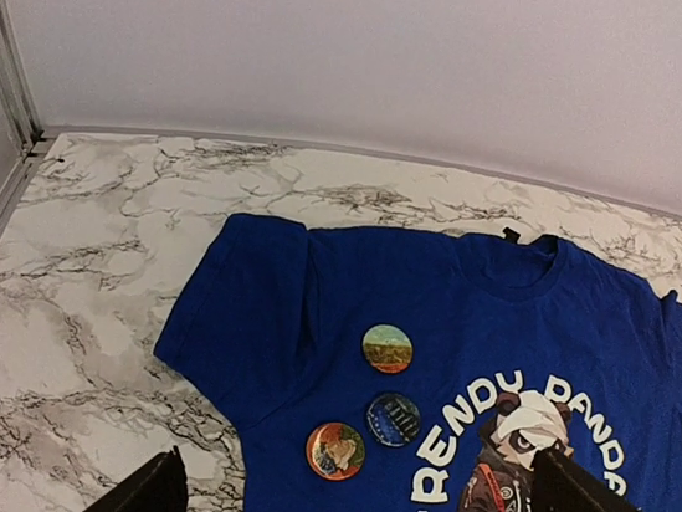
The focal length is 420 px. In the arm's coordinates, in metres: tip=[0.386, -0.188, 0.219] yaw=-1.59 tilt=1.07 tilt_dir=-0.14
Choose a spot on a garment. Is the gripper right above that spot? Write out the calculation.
Garment: pixel (545, 347)
Going straight down, the gripper lands at: (294, 508)
Offset right in the picture ~ 0.231 m
Offset up in the picture ~ 0.137 m
Picture right, in the arm's axes = (cos(yaw), sin(yaw)) = (cos(-1.59), sin(-1.59)) = (-0.019, -1.000)
Picture up, in the arm's axes = (-sin(yaw), cos(yaw)) = (1.000, -0.019)
Move = offset right * picture right + offset up * picture up = 0.231 * (-0.019, -1.000) + 0.137 * (1.000, -0.019) = (0.133, -0.234) m
Target = tip + move = (0.386, -0.188) + (0.133, -0.234) = (0.519, -0.422) m
Distance to move = sqrt(0.133**2 + (-0.234)**2) = 0.269 m
Lined up (within 0.02 m)? 0.269 >= 0.02, so no
